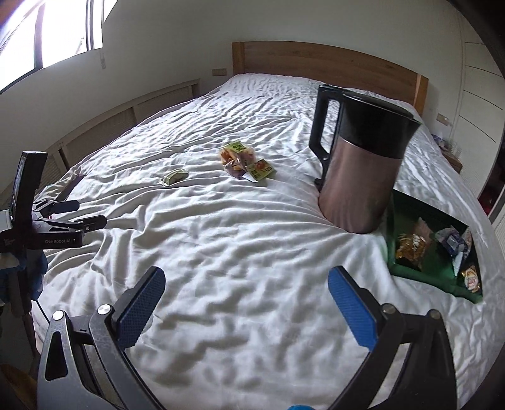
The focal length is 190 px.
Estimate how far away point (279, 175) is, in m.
0.419
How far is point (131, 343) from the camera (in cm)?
6.1
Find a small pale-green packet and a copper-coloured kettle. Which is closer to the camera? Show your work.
Small pale-green packet: at (174, 177), depth ≈ 41.6 cm
Copper-coloured kettle: at (357, 170), depth ≈ 27.0 cm
Comparison: 27.0 < 41.6
Closer: copper-coloured kettle
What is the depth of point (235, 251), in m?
0.285
